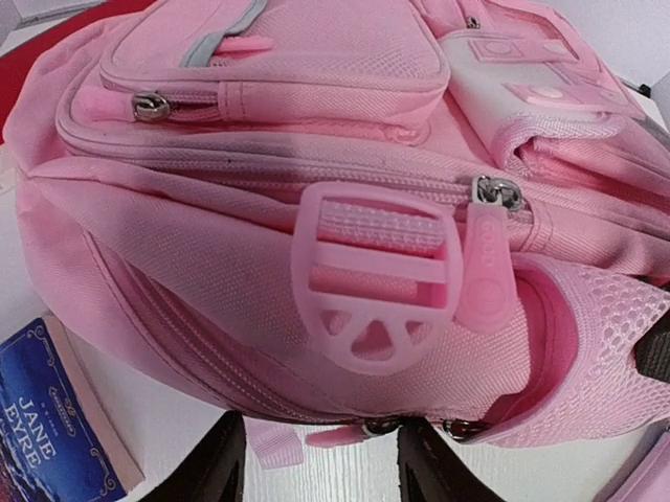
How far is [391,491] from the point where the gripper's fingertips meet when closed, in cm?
19.8

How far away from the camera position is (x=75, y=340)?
0.744ft

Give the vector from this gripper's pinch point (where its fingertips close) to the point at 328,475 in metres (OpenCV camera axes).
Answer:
(0.001, 0.118, 0.132)

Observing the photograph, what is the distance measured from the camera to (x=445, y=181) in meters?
0.09

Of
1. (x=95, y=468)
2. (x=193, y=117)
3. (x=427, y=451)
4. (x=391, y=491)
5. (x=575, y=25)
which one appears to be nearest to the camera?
(x=427, y=451)

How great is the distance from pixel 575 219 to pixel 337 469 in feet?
0.76

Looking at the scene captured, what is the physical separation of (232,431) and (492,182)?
9.3 cm

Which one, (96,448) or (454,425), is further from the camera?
(96,448)

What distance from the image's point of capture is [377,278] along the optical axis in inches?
2.80

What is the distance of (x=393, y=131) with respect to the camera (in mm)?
114

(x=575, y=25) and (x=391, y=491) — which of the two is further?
(x=575, y=25)

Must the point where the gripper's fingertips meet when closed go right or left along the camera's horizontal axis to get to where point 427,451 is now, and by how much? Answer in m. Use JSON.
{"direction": "right", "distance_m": 0.023}

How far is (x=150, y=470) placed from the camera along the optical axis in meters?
0.21

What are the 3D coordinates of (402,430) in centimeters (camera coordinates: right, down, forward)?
(2.1, 5.2, 8.8)

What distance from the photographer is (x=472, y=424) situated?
80 mm

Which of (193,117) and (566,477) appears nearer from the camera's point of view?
(193,117)

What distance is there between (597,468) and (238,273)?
41.2 cm

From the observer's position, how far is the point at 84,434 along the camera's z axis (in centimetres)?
18.4

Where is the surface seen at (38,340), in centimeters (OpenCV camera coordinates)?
(-21.5, 7.2, 20.0)

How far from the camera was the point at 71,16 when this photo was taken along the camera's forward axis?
336 millimetres

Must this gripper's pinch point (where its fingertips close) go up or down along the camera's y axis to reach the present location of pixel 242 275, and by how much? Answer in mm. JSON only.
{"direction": "up", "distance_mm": 45}

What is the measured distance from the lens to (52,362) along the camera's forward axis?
0.20 m

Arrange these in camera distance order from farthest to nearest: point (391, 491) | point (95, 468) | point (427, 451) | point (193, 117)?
point (391, 491) → point (95, 468) → point (193, 117) → point (427, 451)

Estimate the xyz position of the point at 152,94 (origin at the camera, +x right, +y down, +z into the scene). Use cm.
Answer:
(-5.8, -5.0, 10.2)

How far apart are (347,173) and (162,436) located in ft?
0.79

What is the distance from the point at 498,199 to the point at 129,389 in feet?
0.87
